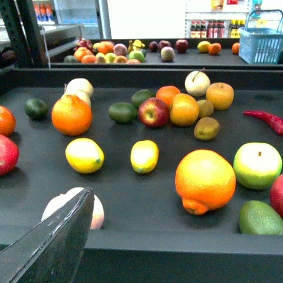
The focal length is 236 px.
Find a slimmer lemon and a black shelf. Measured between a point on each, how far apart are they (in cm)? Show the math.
Slimmer lemon: at (144, 155), depth: about 47.4 cm
Black shelf: at (156, 200), depth: about 41.6 cm
Gap in the image plane: about 8.1 cm
Depth gap = 47.4 - 41.6 = 5.8 cm
Total distance = sqrt(gap in the image plane^2 + depth gap^2) = sqrt(8.1^2 + 5.8^2) = 10.0 cm
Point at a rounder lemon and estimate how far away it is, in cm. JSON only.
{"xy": [83, 155], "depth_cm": 45.3}
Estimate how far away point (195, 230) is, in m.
0.356
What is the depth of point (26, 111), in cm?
68.5
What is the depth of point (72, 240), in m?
0.081
